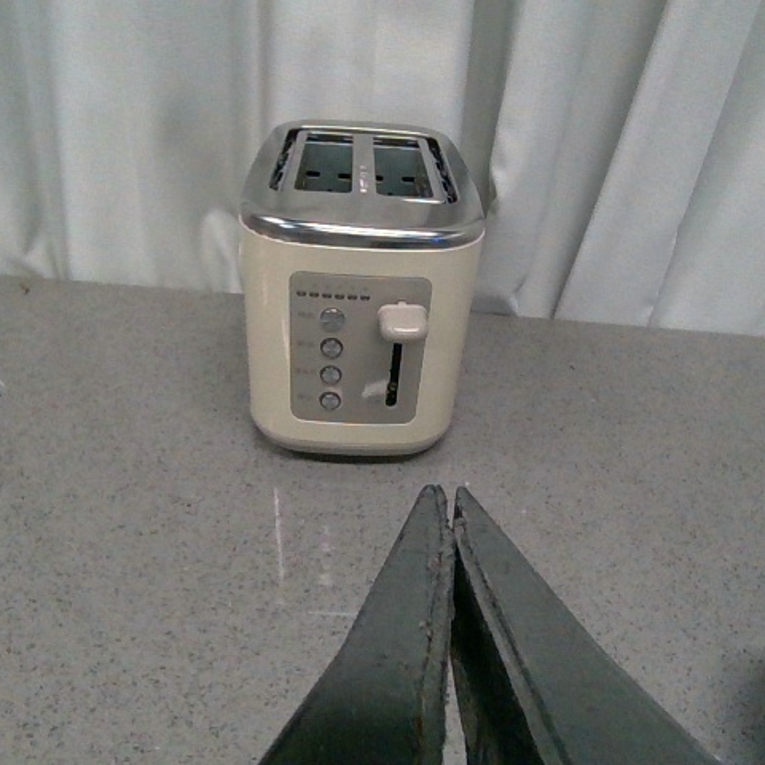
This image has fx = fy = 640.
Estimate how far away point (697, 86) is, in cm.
52.6
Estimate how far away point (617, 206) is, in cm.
58.9
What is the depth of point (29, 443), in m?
0.467
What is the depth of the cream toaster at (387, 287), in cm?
39.6
